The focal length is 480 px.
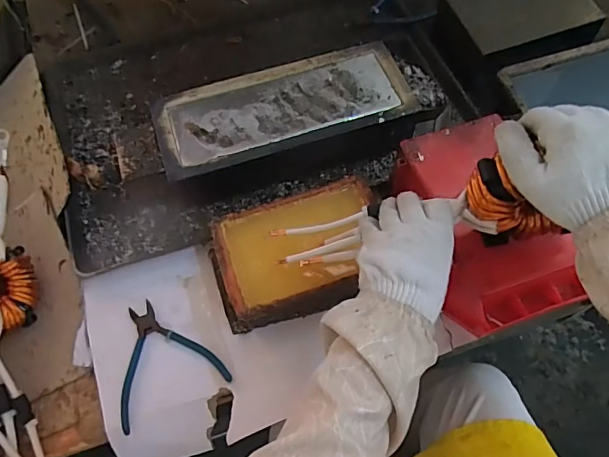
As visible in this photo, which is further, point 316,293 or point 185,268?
point 185,268

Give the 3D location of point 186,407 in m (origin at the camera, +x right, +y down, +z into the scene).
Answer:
(-0.134, 0.203, 0.545)

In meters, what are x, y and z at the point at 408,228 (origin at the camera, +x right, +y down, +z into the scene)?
(0.092, 0.000, 0.429)

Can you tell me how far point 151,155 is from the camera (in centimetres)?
62.6

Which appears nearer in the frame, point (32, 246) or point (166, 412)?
point (166, 412)

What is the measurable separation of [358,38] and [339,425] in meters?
0.663

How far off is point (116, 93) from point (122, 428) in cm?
51.4

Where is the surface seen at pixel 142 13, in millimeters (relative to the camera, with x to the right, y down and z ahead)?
(-293, -388, 871)

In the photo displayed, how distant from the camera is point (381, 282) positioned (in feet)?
1.330

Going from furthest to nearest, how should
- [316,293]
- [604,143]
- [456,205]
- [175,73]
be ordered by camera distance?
[175,73] → [316,293] → [456,205] → [604,143]

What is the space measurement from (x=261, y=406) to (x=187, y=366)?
9.9 centimetres

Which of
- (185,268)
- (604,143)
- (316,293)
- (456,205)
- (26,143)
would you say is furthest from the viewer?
(26,143)

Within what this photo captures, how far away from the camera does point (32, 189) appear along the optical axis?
692mm

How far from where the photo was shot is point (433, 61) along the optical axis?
2.502ft

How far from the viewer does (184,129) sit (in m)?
0.631

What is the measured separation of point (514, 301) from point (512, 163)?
18.7 cm

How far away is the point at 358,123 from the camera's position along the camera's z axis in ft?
2.056

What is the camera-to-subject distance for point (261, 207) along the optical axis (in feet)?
1.951

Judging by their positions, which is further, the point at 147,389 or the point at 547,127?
the point at 147,389

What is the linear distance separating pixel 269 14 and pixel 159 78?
231mm

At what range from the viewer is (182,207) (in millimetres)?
662

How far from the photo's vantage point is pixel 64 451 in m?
0.551

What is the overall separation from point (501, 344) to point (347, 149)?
0.941m
